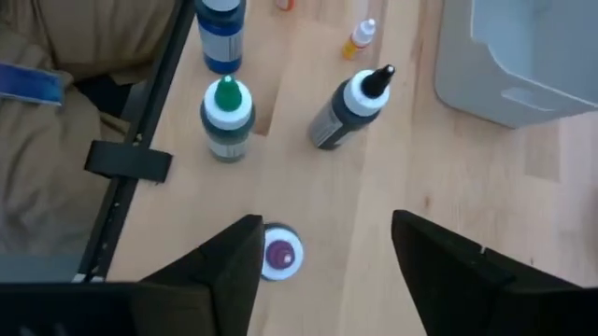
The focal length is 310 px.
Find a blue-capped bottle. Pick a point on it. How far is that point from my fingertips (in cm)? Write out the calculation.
Where the fingertips would meet: pixel (330, 220), depth ~ 10.9 cm
Blue-capped bottle: pixel (225, 57), depth ~ 24.5 cm
Forward = object depth - fingertip depth = 24.5 - 10.9 = 13.6 cm
Right of the fingertips ~ -7.1 cm
Down from the fingertips ~ -10.8 cm
Distance = sqrt(forward**2 + right**2 + down**2) = sqrt(13.6**2 + (-7.1)**2 + (-10.8)**2) = 18.8 cm
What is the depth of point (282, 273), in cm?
24.5
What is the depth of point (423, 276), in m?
0.09
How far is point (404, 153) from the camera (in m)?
0.30
